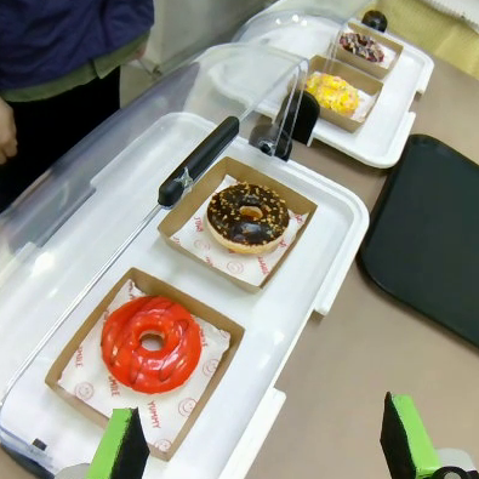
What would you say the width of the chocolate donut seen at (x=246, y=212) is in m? Around 0.092 m.
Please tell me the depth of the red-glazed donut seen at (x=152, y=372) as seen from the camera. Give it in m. Around 0.368 m.
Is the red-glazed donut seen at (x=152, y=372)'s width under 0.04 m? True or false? False.
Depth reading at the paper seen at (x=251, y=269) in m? Around 0.477 m.
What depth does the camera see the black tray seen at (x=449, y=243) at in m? Around 0.555 m.
